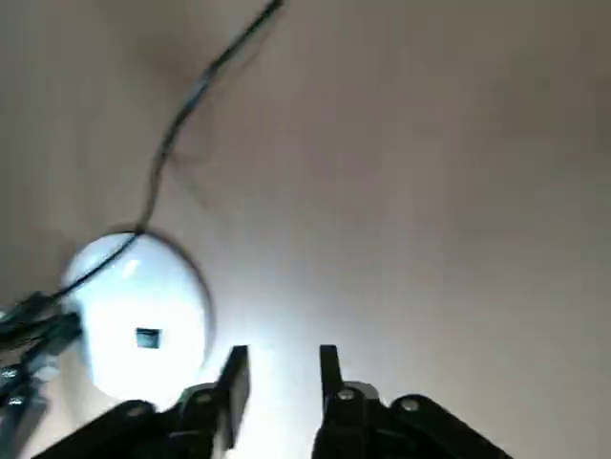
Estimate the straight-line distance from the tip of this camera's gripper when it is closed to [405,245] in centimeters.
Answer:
12.5

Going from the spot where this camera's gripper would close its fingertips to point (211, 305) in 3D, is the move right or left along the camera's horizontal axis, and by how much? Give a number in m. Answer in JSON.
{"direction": "left", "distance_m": 0.065}

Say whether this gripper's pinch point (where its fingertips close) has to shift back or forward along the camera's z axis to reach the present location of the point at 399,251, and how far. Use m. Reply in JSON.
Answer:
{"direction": "forward", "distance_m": 0.091}

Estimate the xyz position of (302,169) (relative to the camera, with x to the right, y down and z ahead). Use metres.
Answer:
(-0.003, -0.043, 0.259)

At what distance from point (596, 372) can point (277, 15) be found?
0.307 meters

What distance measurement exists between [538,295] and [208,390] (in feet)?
0.685

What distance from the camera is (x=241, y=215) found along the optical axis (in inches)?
10.79

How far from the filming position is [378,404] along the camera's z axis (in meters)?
0.112

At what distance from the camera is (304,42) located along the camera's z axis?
0.251 m

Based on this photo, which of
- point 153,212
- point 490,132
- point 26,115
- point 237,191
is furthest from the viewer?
point 26,115

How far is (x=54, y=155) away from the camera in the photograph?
1.030ft

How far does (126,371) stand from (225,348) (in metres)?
0.094

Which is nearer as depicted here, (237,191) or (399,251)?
(399,251)

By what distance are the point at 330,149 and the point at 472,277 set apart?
0.125m

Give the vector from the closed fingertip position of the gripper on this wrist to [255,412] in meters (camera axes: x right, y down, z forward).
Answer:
(-0.031, 0.086, 0.130)

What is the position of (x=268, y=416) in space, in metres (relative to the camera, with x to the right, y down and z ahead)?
(-0.029, 0.142, 0.283)

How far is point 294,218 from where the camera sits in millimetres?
264

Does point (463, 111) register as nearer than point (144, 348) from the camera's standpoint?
Yes

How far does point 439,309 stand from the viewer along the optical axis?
243 mm

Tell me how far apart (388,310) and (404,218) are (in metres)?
0.063

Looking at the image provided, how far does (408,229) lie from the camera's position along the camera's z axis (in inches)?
9.61

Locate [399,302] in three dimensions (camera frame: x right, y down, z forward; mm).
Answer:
(63, 48, 250)

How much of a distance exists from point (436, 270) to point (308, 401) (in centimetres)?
13.4

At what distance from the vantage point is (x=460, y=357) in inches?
9.54

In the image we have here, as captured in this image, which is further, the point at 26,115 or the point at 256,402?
the point at 26,115

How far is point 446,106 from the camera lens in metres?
0.232

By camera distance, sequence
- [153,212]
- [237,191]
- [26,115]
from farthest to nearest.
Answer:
[26,115]
[153,212]
[237,191]
